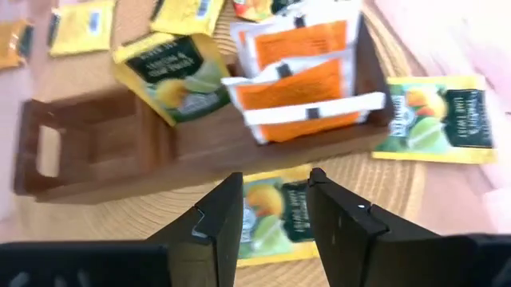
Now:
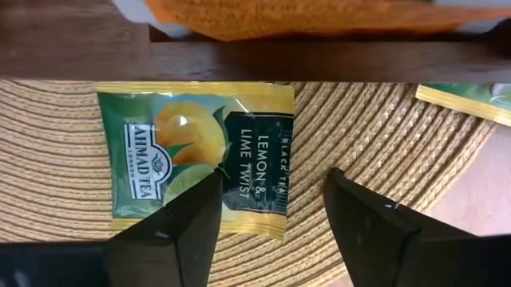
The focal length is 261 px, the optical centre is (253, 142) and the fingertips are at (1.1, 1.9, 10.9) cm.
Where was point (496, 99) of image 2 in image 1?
[413, 149]
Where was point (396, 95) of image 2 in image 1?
[364, 159]
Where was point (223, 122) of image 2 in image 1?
[280, 189]
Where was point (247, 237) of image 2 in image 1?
[308, 262]
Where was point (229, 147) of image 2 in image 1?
[285, 202]
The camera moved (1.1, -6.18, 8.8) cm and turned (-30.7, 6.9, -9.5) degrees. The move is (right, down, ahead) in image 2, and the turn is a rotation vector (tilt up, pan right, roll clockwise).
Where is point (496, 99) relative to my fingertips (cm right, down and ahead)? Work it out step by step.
In image 1: (413, 149)
Lens distortion: small
Without the rotation = (413, 149) rotated by (30.7, -6.9, 9.5) degrees = (395, 29)
Disparity in x = 395 - 496 = -101 px
Pixels from centre = 395 - 253 = 142 px
Depth = (focal length * move right - pixels from centre * move ahead) / disparity = (261 * 1.1 - 142 * 8.8) / (-101) = (287.1 - 1249.6) / (-101) = -962.5 / (-101) = 9.5 cm
Right of the camera = (x - centre x) * depth / focal length = (496 - 253) * 9.5 / 261 = 8.8 cm
Down from the camera = (y - centre y) * depth / focal length = (99 - 142) * 9.5 / 261 = -1.6 cm
Offset = (right, down, depth) - fingertips = (8.8, -1.6, 9.5) - (1.1, 1.9, 10.9) = (7.7, -3.5, -1.4) cm
Would the fingertips close on that exact spot? no
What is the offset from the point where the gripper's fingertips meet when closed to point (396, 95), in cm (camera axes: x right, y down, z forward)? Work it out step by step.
In image 1: (364, 159)
Lens distortion: small
Without the rotation = (364, 159) rotated by (30.7, -6.9, 9.5) degrees = (344, 30)
Disparity in y = 30 - 95 = -65 px
Pixels from centre = 30 - 142 = -112 px
Depth = (focal length * move down - pixels from centre * move ahead) / disparity = (261 * (-6.18) - (-112) * 8.8) / (-65) = (-1612.98 - (-985.6)) / (-65) = -627.38 / (-65) = 9.7 cm
Right of the camera = (x - centre x) * depth / focal length = (396 - 253) * 9.7 / 261 = 5.3 cm
Down from the camera = (y - centre y) * depth / focal length = (95 - 142) * 9.7 / 261 = -1.7 cm
Offset = (right, down, depth) - fingertips = (5.3, -1.7, 9.7) - (1.1, 1.9, 10.9) = (4.2, -3.6, -1.2) cm
Would the fingertips close on that exact spot? no
